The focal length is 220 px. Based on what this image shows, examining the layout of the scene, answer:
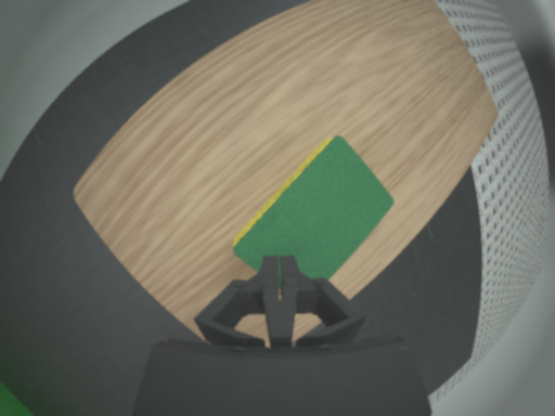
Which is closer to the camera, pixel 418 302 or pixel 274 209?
pixel 274 209

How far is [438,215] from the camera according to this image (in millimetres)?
204

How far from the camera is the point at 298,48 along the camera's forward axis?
15.4cm

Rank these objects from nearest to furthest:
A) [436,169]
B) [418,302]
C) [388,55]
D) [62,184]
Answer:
[62,184] → [388,55] → [436,169] → [418,302]

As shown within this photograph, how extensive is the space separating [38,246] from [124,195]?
0.15 metres

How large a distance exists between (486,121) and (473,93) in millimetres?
48

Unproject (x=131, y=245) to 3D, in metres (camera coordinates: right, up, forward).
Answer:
(-0.126, -0.032, 0.159)

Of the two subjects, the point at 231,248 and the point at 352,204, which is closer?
the point at 352,204

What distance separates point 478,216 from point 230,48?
1.197ft

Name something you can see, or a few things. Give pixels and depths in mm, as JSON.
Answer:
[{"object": "sponge", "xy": [318, 212], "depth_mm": 148}]

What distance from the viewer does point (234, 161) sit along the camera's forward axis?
0.16m

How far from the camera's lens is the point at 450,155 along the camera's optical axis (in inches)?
7.67

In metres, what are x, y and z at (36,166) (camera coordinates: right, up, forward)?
(-0.256, 0.044, 0.127)

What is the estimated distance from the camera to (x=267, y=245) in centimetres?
14.6

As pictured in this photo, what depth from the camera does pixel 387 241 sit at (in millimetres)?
195

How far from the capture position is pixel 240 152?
16.2cm

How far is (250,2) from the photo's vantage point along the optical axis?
0.457 feet

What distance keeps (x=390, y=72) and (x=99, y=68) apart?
28.3cm
